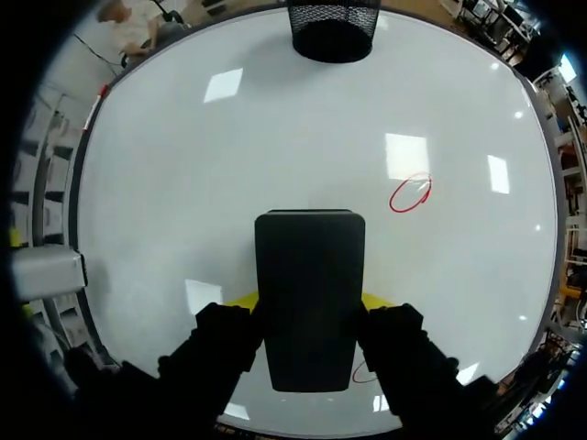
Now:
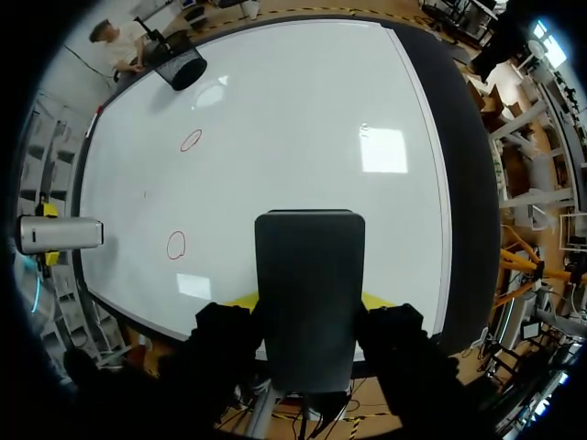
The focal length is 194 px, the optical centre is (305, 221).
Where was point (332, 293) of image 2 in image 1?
moved
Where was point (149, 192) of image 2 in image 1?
hidden
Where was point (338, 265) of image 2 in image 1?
moved
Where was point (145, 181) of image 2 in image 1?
hidden
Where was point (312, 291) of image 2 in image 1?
moved
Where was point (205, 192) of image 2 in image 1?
[444, 293]
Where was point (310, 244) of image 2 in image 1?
moved
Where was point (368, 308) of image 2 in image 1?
on the gripper
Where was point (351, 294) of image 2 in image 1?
on the gripper
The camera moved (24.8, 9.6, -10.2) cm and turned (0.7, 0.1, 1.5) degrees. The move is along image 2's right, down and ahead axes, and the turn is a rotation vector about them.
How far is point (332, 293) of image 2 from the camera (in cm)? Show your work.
Same point in image 1: it moved, so can't triangulate
Depth by eye ≈ 8.3 cm
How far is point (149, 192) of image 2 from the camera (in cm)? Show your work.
Same point in image 1: hidden, so can't triangulate
Depth by eye ≈ 23.5 cm
